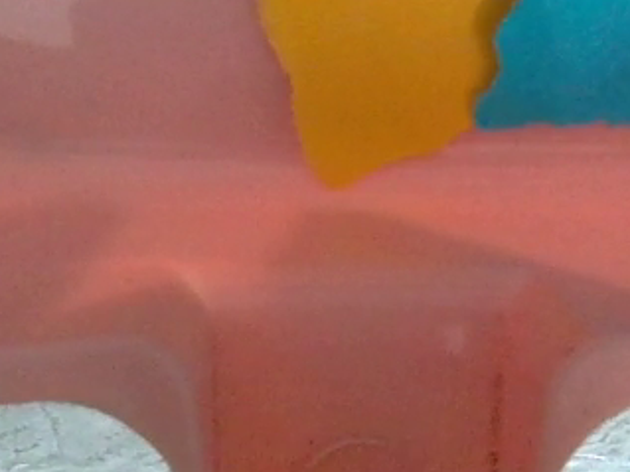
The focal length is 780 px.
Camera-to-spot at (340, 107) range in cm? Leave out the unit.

8.0

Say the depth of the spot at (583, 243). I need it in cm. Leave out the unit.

6.5

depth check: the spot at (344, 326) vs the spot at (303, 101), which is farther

spot at (303, 101)

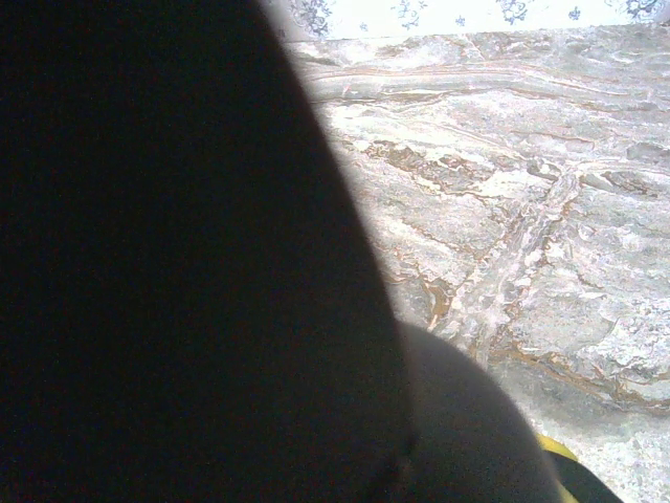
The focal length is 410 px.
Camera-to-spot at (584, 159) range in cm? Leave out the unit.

33.8

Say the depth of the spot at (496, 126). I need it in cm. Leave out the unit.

38.2

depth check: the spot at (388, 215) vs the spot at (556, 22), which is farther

spot at (556, 22)

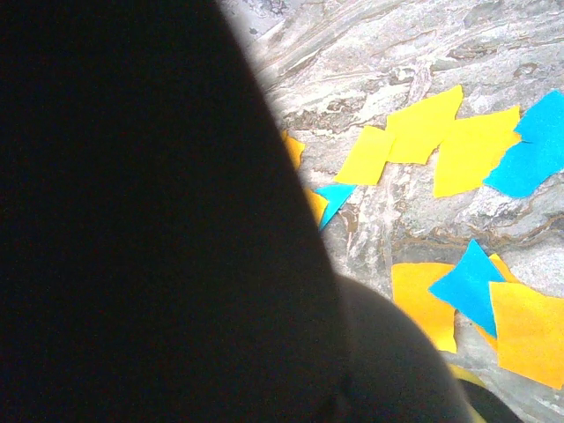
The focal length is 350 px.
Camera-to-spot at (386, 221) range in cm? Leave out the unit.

29.6

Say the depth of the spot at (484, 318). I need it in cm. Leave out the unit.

22.3

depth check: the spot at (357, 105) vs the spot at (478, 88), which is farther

spot at (357, 105)

